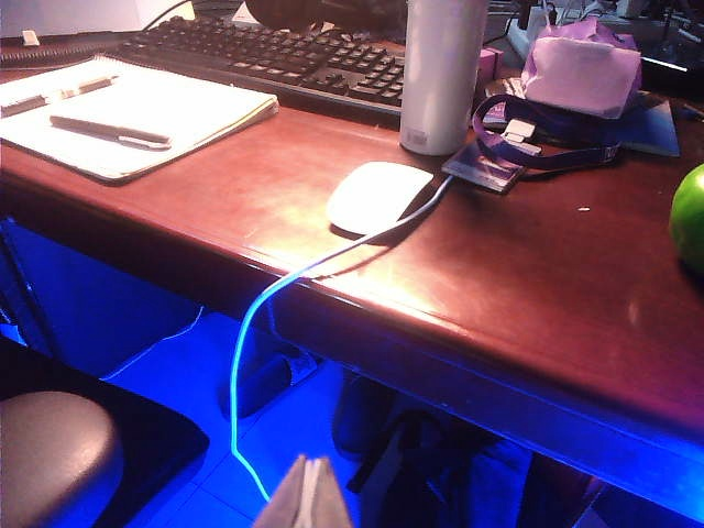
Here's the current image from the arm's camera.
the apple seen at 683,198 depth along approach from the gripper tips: 23.8 centimetres
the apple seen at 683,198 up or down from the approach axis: down
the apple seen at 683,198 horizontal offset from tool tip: 21.2 centimetres right
